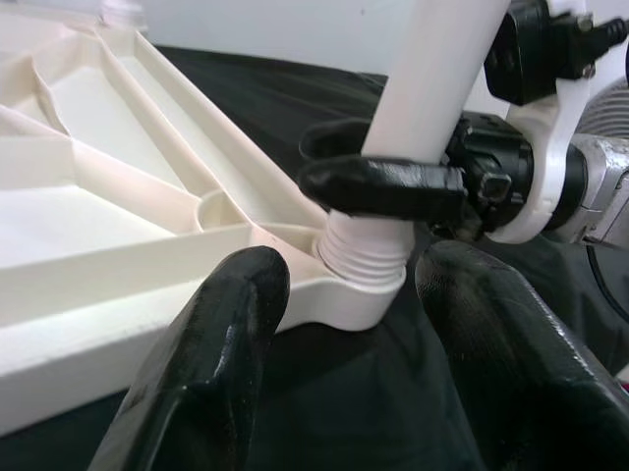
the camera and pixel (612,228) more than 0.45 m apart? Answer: No
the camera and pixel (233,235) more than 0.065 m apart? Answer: Yes
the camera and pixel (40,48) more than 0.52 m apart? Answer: No
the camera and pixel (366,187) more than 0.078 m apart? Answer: Yes
